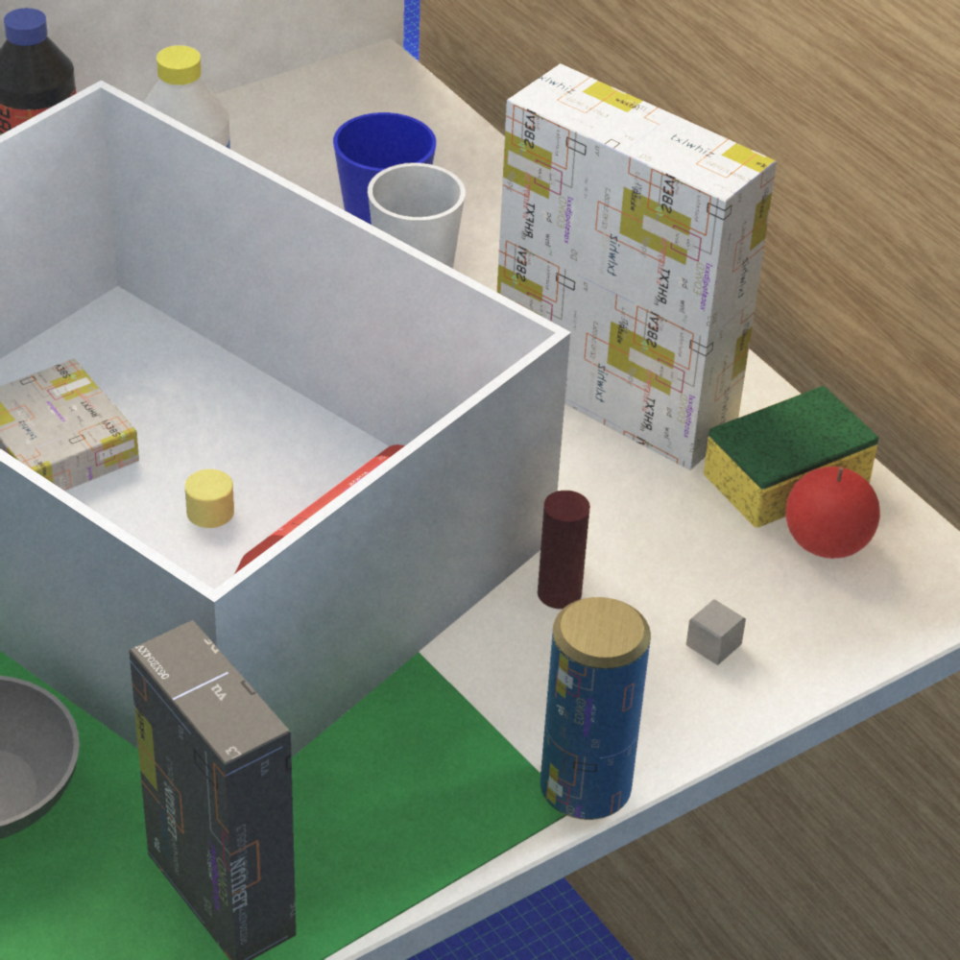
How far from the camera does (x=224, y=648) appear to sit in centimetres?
123.3

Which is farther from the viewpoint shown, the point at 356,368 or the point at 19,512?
the point at 356,368

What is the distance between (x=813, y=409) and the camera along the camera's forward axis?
153.8 centimetres

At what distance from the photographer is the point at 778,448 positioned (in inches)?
59.33

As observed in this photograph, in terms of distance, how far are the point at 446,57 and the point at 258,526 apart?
612 millimetres

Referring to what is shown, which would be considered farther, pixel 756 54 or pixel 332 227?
pixel 756 54

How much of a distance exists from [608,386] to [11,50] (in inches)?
19.85

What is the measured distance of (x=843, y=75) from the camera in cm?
151.4

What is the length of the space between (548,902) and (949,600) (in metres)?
0.952

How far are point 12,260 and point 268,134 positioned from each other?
0.322m

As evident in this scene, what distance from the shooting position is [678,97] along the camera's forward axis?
5.523 feet

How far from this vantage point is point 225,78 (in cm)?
185.8

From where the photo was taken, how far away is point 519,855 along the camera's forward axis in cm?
130.5

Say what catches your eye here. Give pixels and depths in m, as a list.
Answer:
- cylinder [563, 548]: 1.414 m
- can [593, 707]: 1.255 m

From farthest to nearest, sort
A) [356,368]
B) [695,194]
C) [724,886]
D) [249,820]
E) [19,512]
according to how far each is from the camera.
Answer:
[724,886] > [356,368] > [695,194] > [19,512] > [249,820]

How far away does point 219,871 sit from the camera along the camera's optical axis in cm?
119.9

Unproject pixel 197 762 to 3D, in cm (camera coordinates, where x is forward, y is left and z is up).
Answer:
(116.1, 14.1, -14.1)

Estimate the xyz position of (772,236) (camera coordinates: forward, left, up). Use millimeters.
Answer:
(1646, -207, 172)
